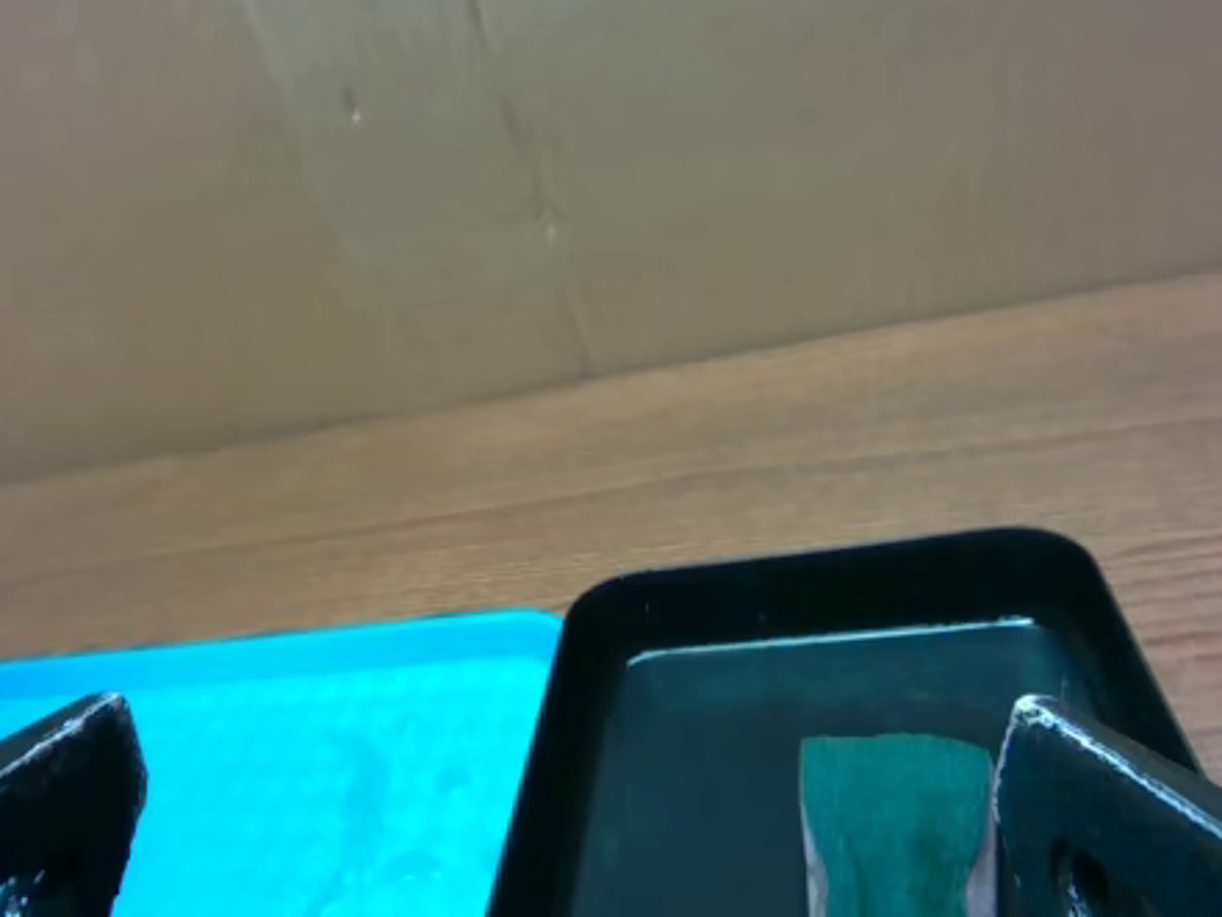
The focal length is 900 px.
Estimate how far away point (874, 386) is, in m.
0.53
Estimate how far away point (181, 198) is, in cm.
65.3
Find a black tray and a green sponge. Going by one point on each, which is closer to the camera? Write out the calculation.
Black tray: at (724, 657), depth ≈ 35.9 cm
Green sponge: at (896, 790), depth ≈ 25.1 cm
Compare the depths: 25.1 < 35.9
Answer: green sponge
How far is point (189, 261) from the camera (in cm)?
68.0
